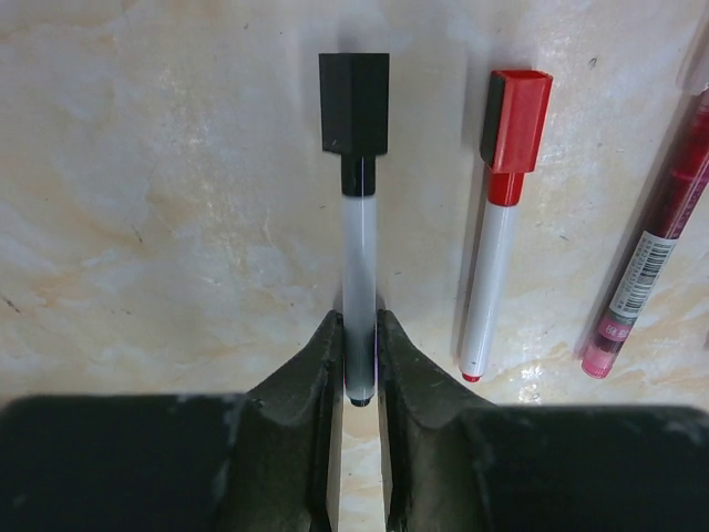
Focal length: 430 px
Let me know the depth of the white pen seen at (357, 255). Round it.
11 cm
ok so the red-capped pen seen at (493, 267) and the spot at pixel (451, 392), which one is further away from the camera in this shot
The red-capped pen seen at (493, 267)
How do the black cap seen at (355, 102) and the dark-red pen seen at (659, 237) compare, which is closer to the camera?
The black cap
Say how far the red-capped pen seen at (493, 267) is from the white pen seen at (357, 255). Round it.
5 cm
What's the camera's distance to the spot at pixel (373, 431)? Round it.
18 cm
